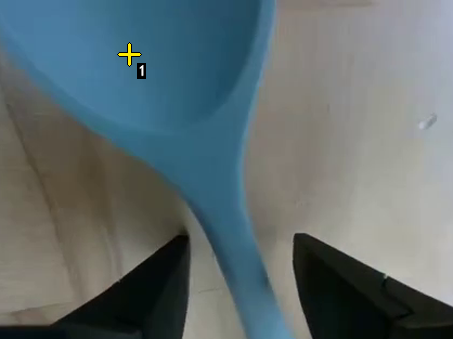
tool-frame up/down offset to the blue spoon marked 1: 5.7 cm up
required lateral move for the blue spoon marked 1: left
